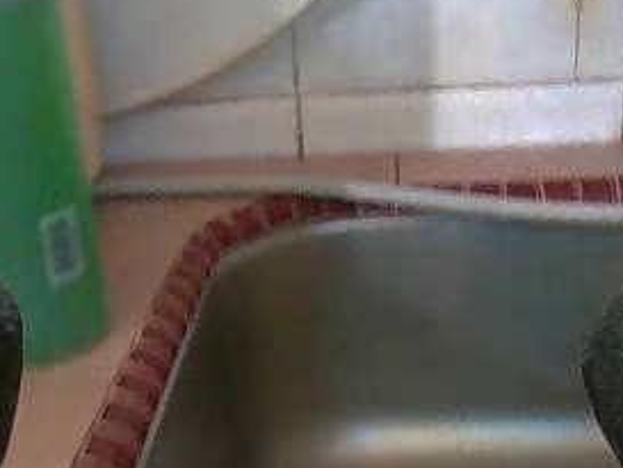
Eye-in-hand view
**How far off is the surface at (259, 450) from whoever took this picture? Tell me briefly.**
Its depth is about 18.1 in.

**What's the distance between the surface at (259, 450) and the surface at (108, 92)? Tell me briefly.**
I get 9.2 in.

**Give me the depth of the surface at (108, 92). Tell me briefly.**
21.7 in, roughly.

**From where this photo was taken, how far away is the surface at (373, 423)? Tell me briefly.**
Close to 20.0 in.

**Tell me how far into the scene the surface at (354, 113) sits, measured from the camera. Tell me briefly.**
I'd estimate 21.7 in.

